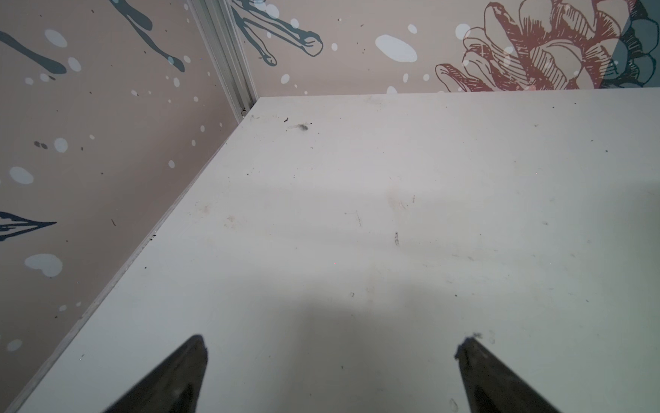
The spot at pixel x=526, y=328 sits 15.9 centimeters from the camera.
The spot at pixel x=622, y=186 sits 21.7 centimeters from the camera.
The spot at pixel x=317, y=92 sits 43.4 centimeters from the camera.
The spot at pixel x=320, y=101 sits 39.8 centimeters from the camera.
The spot at pixel x=529, y=395 sits 6.7 centimeters from the camera.
The spot at pixel x=533, y=75 sits 35.0 centimeters from the camera.
